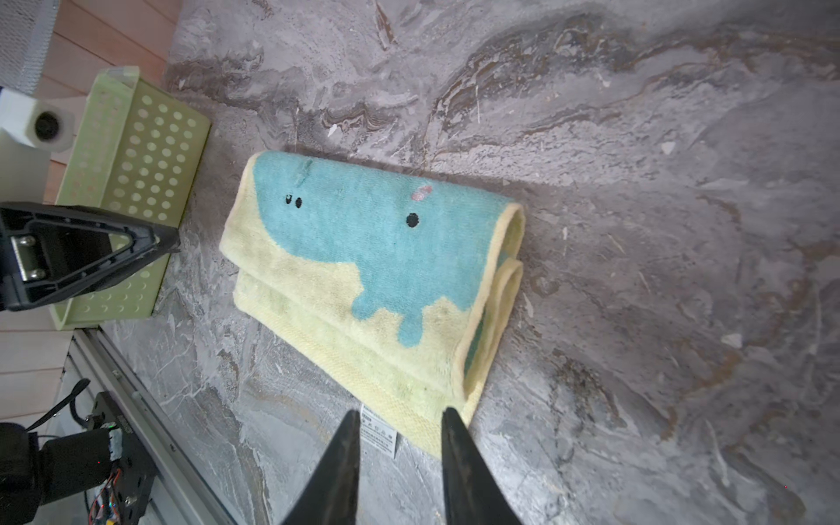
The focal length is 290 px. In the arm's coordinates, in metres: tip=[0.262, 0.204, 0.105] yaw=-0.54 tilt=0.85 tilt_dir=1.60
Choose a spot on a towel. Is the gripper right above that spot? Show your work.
Towel: pixel (374, 257)
Going straight down, the gripper lands at: (465, 388)
Error right in the picture ≈ -0.059 m
Error up in the picture ≈ 0.071 m
Picture right, in the arm's axes = (cos(yaw), sin(yaw)) = (cos(-0.54), sin(-0.54)) = (0.858, -0.514)
Picture up, in the arm's axes = (-sin(yaw), cos(yaw)) = (0.514, 0.858)
Move = error right × picture right + error up × picture up = -0.059 × (0.858, -0.514) + 0.071 × (0.514, 0.858) = (-0.014, 0.091) m
Goal = tip + move = (0.262, 0.204) + (-0.014, 0.091) = (0.248, 0.295) m
Length of the move = √((-0.014)² + 0.091²) = 0.092 m
Lined up (within 0.02 m)? 0.092 ≥ 0.02, so no
